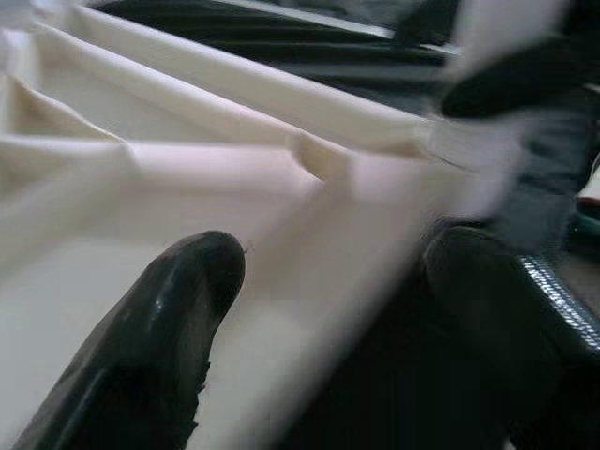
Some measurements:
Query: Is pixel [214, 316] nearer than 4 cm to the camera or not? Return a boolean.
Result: False
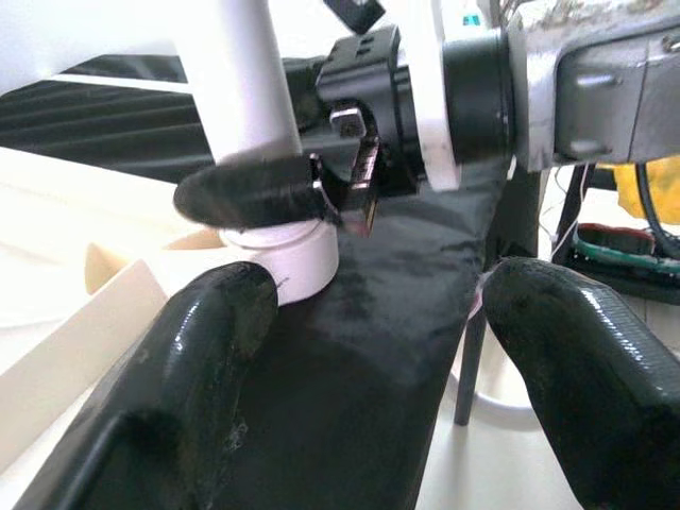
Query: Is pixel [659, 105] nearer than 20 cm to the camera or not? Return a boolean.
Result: True
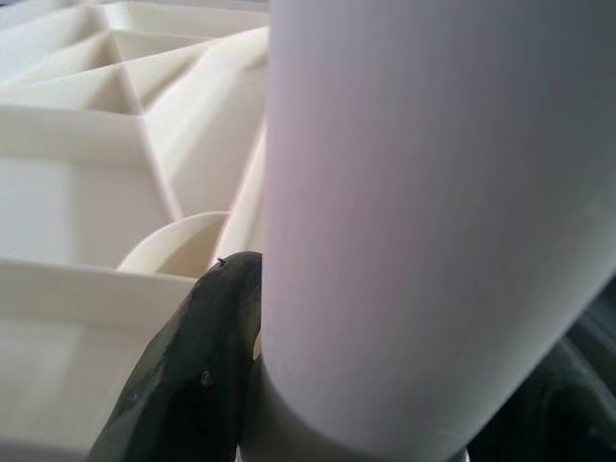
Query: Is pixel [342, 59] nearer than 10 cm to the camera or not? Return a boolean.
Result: True
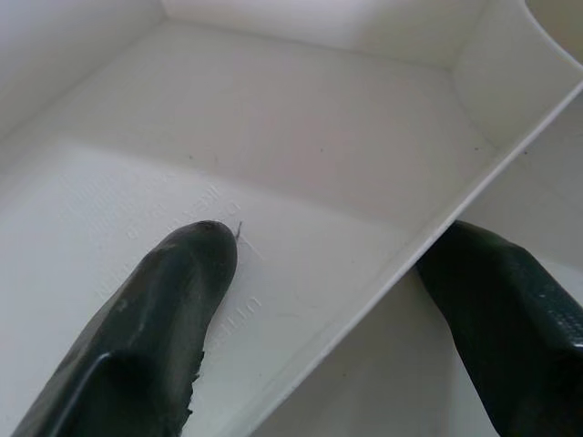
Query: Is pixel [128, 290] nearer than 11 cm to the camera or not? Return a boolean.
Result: True
